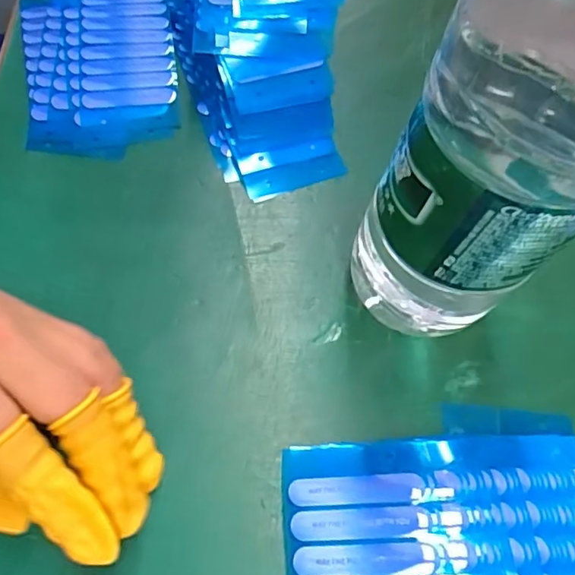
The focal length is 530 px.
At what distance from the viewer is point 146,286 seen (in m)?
0.251

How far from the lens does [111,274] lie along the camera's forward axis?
0.252 m

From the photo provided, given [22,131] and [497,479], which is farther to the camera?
[22,131]

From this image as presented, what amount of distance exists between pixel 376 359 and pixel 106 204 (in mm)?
155

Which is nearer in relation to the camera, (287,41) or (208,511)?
(208,511)

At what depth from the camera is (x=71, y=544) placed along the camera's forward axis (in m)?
0.168

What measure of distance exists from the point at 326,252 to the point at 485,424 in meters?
0.103

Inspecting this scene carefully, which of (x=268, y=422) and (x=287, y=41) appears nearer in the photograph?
(x=268, y=422)

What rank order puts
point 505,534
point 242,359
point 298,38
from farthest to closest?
point 298,38 > point 242,359 > point 505,534

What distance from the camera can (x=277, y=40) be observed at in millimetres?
273

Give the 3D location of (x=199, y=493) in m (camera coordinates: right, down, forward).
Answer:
(-0.036, 0.083, 0.216)

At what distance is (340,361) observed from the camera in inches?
9.71

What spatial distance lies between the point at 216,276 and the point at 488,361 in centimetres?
13.1

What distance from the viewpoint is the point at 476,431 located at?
23.3 centimetres

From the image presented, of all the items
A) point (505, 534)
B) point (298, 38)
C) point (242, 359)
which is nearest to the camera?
point (505, 534)

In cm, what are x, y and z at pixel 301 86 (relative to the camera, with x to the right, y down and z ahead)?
(0.7, -10.8, 27.8)

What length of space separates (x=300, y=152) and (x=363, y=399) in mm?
133

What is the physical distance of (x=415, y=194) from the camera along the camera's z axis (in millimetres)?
169

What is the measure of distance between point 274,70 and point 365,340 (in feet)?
0.478

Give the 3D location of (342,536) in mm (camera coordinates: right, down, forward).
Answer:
(20, 92, 205)

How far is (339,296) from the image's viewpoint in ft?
0.848

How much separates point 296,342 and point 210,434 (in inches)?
2.22

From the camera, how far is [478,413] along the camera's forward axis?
0.239m
